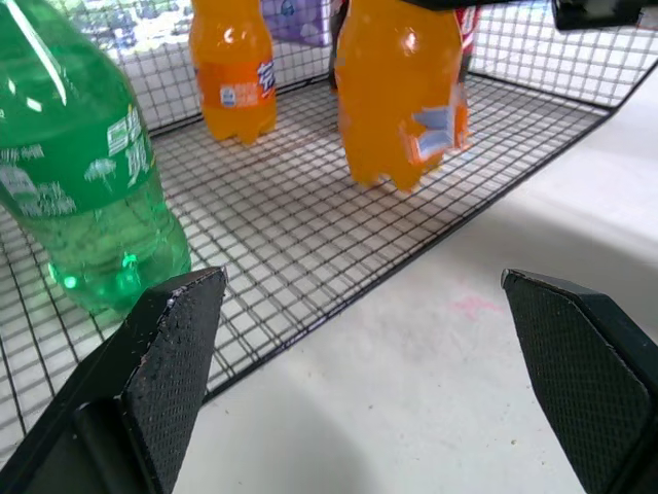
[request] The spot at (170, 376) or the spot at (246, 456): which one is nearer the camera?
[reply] The spot at (170, 376).
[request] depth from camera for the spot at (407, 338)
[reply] 185 mm.
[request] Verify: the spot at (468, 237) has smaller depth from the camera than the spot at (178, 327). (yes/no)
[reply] No.
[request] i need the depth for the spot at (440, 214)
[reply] 253 mm.
